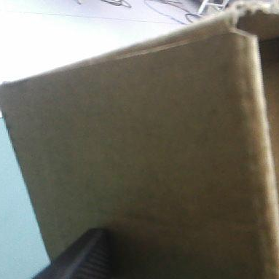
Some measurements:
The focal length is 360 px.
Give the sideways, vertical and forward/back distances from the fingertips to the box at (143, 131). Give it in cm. 1.4cm to the left / 4.5cm up / 0.9cm back
